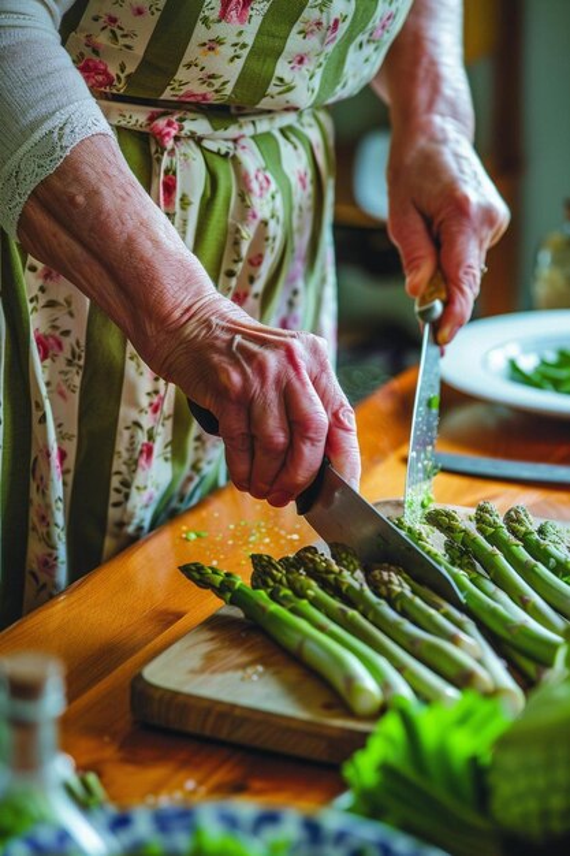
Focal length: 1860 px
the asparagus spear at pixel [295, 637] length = 0.6 feet
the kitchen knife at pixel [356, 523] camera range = 5.0 feet
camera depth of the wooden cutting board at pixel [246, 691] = 4.4 feet
